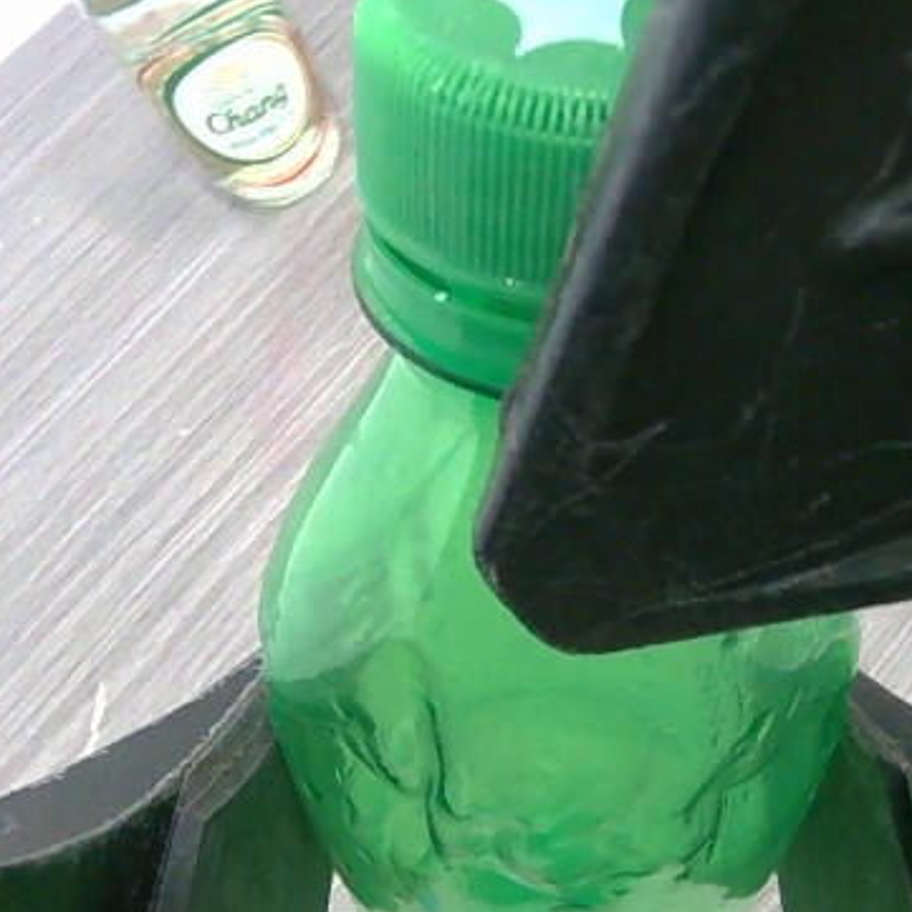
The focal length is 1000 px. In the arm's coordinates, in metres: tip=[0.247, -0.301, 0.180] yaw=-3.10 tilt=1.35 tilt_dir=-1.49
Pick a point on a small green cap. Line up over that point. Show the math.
Small green cap: at (493, 39)
Spot straight below the gripper: (555, 647)
Gap right in the picture ≈ 0.019 m, after correcting for the viewing angle (in raw pixels, the point is left of the landing spot)
Gap up in the picture ≈ -0.001 m
Picture right, in the arm's axes = (cos(yaw), sin(yaw)) = (cos(-3.10), sin(-3.10)) = (-0.999, -0.042)
Picture up, in the arm's axes = (-sin(yaw), cos(yaw)) = (0.042, -0.999)
Move = gap right × picture right + gap up × picture up = 0.019 × (-0.999, -0.042) + (-0.001) × (0.042, -0.999) = (-0.019, 0.000) m
New position = tip + move = (0.247, -0.301) + (-0.019, 0.000) = (0.228, -0.301) m
Distance to move = √((-0.019)² + 0.000²) = 0.019 m
Already lined up (within 0.02 m)? 0.019 < 0.02, so yes
